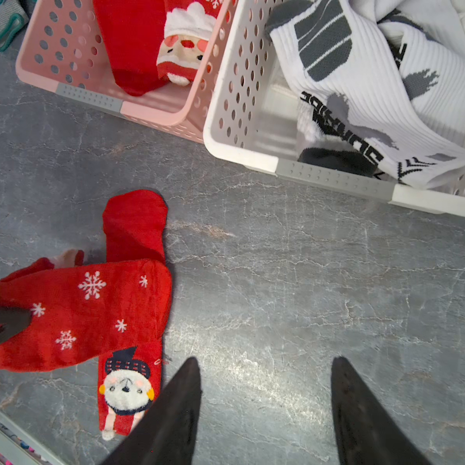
L/R of the white socks at [372, 80] w.r.t. gripper: right
camera range to the white socks at [372, 80]: 20.1 cm
the red snowflake sock at [82, 314] lateral offset: left 16.3 cm
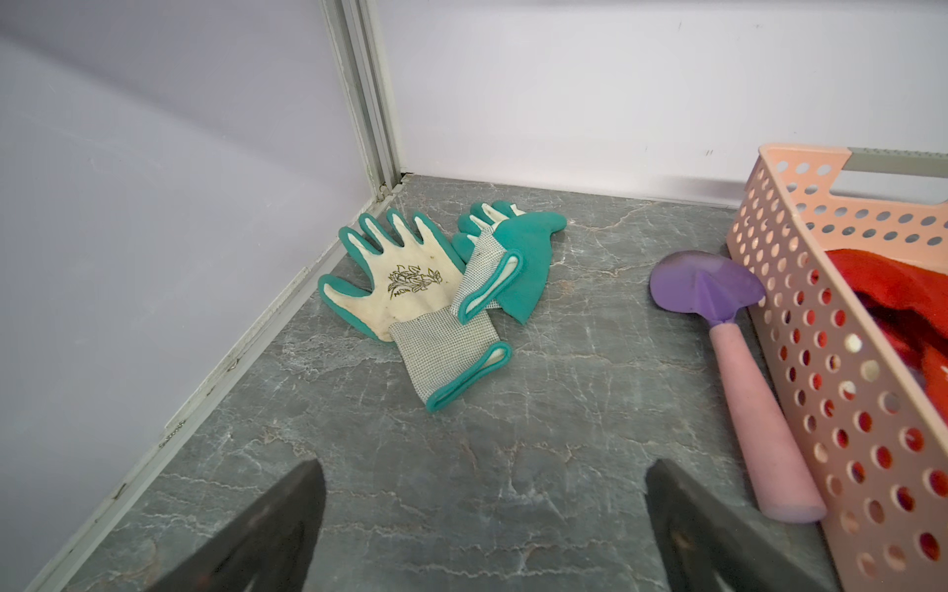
L/R of the purple trowel at [721, 327] w.r.t. gripper: right
camera range to the purple trowel at [721, 327]: 21.9 cm
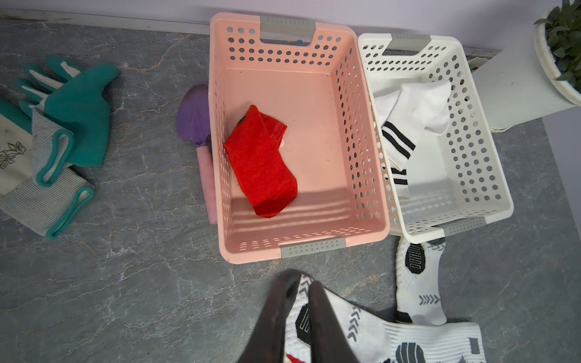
L/R of the pink basket at [312, 246] w.r.t. gripper: right
camera range to the pink basket at [312, 246]: 23.9 cm
